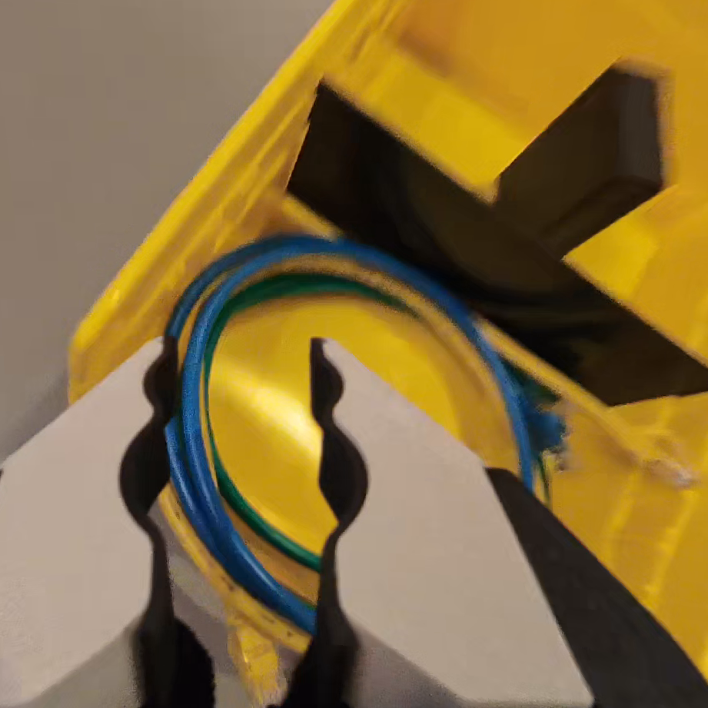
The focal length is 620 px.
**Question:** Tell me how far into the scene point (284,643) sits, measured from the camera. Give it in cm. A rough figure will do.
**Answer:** Roughly 18 cm from the viewpoint.

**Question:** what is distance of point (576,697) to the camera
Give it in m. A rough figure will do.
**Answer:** Its depth is about 0.07 m.

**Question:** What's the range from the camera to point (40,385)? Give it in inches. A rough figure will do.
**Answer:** Depth: 10 in.

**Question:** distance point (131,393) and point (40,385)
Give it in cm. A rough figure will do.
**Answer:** Roughly 17 cm.

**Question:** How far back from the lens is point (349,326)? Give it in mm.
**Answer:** 302 mm or so.

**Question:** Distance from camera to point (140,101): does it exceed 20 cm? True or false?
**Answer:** true

